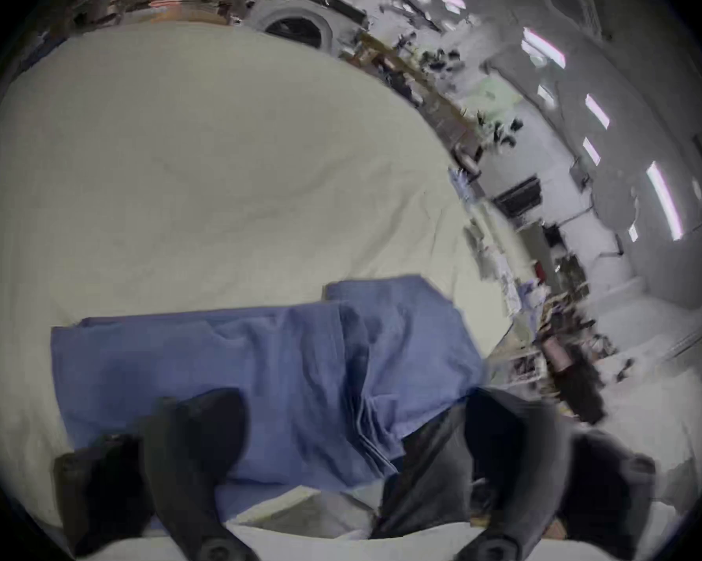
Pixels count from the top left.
Prompt: Work out how far the spot at pixel (395,203) is from the camera's viewpoint.
Response: 13.2 inches

Prompt: Depth of the spot at pixel (434,114) from the viewer?
Response: 165.5 inches

Prompt: Camera distance of the spot at pixel (195,336)?
Response: 4.8 inches

Prompt: So how much further back is the spot at pixel (518,246) than the spot at pixel (180,286), then?
Response: 78.9 inches

